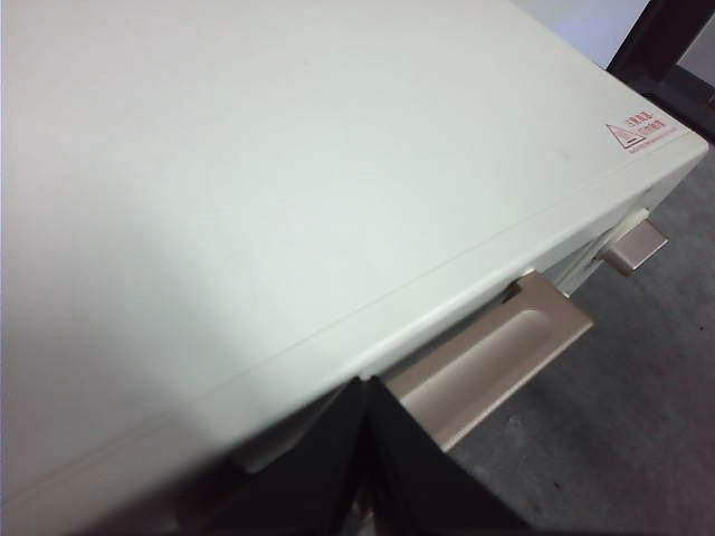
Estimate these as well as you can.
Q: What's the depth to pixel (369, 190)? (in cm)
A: 15.6 centimetres.
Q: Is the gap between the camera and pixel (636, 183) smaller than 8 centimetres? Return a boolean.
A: False
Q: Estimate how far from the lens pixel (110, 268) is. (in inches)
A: 4.7 inches.
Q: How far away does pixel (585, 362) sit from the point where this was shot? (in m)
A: 0.414 metres.
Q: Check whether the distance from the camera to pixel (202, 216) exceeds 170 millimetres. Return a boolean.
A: False
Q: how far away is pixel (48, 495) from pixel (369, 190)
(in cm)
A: 10.8 centimetres.
